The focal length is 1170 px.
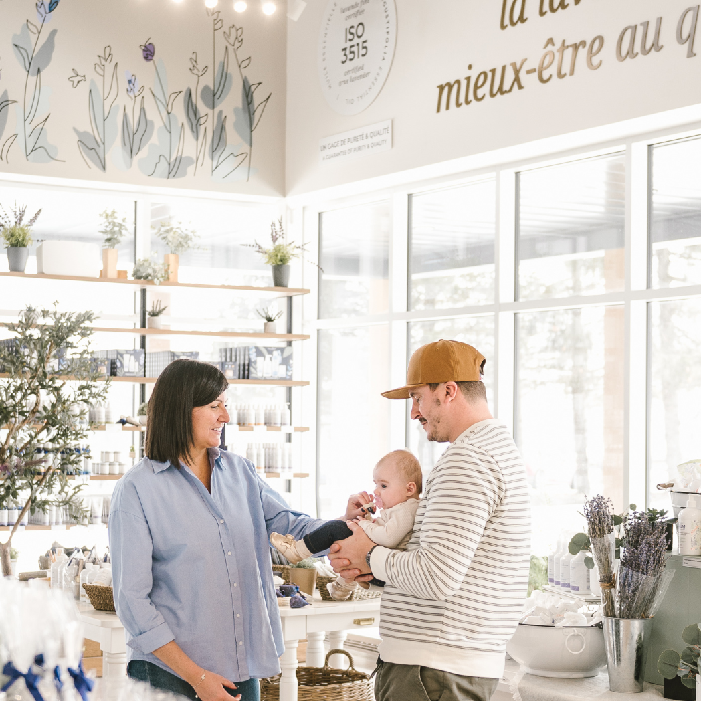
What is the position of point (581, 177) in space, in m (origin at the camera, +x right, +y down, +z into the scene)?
(1.31, -0.98, 6.79)

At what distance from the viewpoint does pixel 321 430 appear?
8915 mm

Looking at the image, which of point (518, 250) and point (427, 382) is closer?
point (427, 382)

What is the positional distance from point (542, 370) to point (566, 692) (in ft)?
13.0

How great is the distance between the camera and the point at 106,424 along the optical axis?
751 centimetres

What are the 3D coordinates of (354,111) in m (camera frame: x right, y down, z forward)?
(0.02, -1.63, 8.06)

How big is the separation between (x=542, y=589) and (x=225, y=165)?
5.38 m

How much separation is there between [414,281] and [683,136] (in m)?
2.46

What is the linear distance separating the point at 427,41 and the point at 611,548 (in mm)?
4849

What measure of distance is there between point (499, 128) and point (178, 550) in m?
4.54

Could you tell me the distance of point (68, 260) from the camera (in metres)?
7.65

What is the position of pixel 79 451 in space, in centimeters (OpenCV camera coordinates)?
(-166, 62, 710)

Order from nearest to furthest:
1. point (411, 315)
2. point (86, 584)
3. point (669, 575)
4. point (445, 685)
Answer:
1. point (445, 685)
2. point (669, 575)
3. point (86, 584)
4. point (411, 315)

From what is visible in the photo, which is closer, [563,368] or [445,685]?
[445,685]

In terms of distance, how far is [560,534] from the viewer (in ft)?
15.7

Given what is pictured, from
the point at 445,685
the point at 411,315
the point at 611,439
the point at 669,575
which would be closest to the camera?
the point at 445,685

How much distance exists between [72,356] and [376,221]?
8.05 feet

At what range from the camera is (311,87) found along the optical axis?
28.1 feet

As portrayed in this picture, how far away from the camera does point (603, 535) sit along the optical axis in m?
3.34

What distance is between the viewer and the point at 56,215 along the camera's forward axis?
8.07 metres

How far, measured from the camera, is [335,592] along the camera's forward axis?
16.3ft

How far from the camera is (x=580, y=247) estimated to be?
22.3ft
